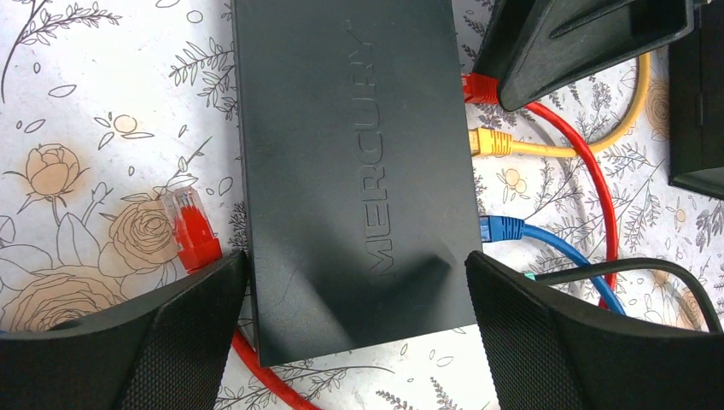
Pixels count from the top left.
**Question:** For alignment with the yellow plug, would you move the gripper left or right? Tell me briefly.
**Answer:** The answer is right.

